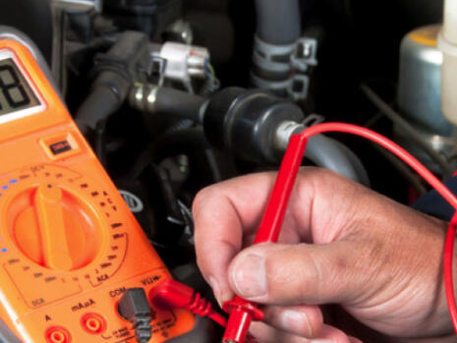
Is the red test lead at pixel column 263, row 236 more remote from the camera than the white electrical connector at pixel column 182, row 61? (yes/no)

No.

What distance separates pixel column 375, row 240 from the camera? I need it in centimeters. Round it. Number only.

91

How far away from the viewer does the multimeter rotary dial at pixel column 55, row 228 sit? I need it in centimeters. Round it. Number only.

84

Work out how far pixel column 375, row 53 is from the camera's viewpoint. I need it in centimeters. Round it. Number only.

137

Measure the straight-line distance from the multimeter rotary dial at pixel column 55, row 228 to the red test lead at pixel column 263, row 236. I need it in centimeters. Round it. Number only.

11

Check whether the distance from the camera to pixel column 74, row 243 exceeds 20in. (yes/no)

Yes.

